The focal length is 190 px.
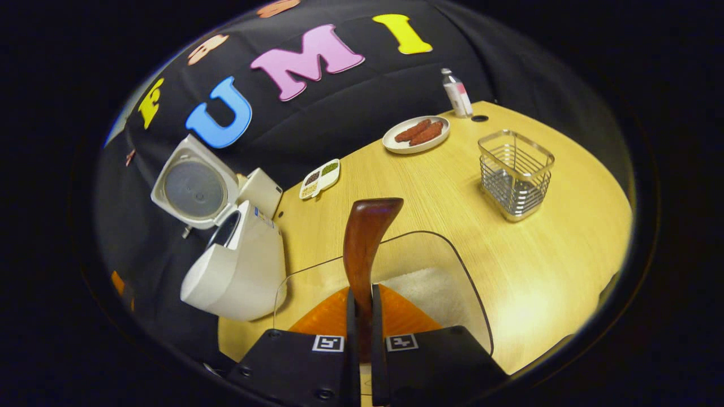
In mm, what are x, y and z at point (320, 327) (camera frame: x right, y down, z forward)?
(-23, 73, 76)

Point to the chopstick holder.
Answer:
(515, 172)

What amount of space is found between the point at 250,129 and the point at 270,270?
0.64 meters

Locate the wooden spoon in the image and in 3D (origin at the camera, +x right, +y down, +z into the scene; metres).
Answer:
(364, 243), at (0.001, 0.022, 0.099)

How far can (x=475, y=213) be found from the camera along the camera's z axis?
0.807 ft

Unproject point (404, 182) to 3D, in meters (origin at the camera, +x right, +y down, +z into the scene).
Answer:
(0.092, -0.063, 0.385)

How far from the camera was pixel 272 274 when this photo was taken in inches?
11.61

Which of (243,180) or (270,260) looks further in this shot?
(243,180)

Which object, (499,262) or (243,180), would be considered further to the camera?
(243,180)

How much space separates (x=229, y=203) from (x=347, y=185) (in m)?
0.35

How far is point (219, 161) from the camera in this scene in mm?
339

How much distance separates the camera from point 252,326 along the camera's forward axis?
0.29m

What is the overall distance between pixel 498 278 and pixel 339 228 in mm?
320

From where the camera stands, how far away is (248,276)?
0.799ft

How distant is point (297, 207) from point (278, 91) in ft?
1.69

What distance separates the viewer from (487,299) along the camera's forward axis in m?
0.15

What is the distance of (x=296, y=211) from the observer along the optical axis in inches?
21.64

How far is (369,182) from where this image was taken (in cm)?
45.2

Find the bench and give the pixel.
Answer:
(543,272)

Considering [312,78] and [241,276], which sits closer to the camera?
[241,276]
